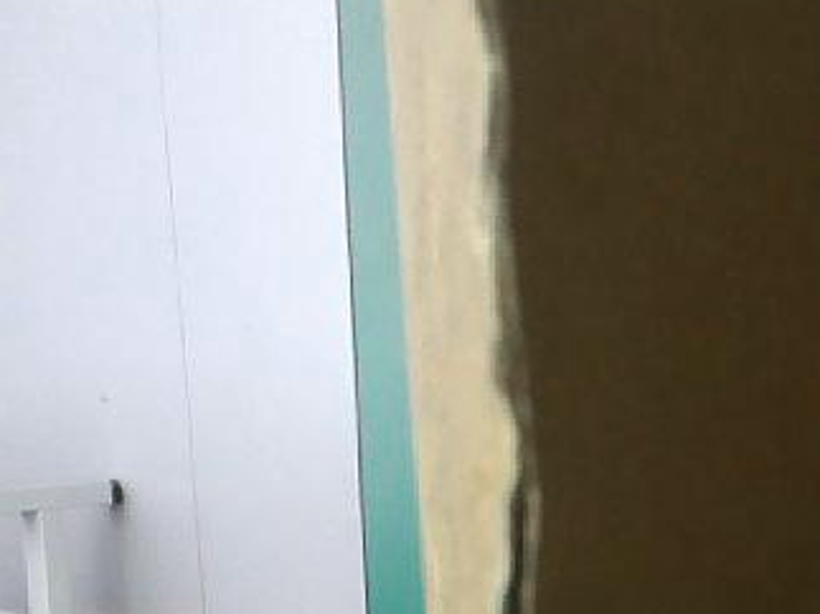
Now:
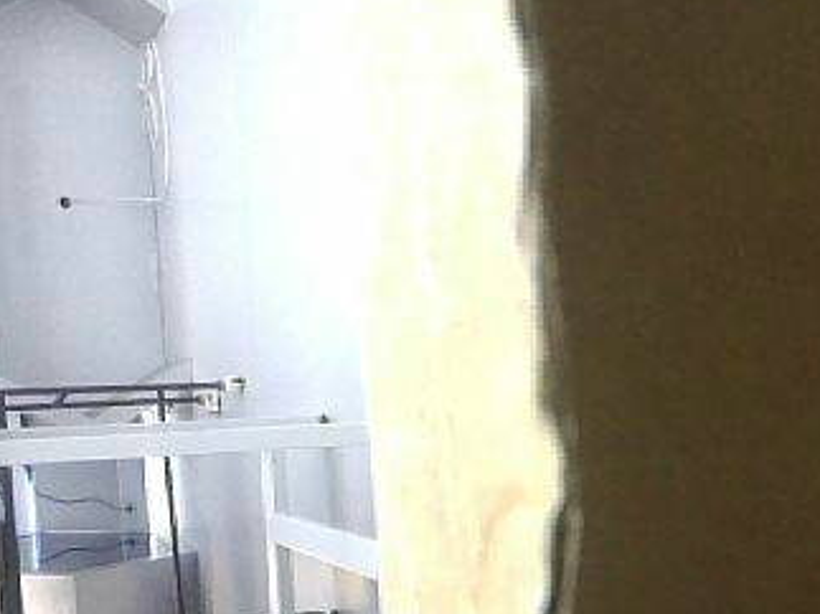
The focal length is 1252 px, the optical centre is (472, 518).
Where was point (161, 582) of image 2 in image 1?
out of view
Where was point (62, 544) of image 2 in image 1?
out of view
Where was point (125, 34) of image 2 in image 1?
out of view
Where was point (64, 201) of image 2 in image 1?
out of view
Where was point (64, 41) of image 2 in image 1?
out of view
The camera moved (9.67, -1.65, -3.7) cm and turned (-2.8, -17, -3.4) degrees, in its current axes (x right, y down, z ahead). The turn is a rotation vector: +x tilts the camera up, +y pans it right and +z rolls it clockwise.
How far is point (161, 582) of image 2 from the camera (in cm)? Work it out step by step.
Same point in image 1: out of view, so can't triangulate
Estimated depth ≈ 435.3 cm
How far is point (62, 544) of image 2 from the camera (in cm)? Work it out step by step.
Same point in image 1: out of view, so can't triangulate
Estimated depth ≈ 426.3 cm
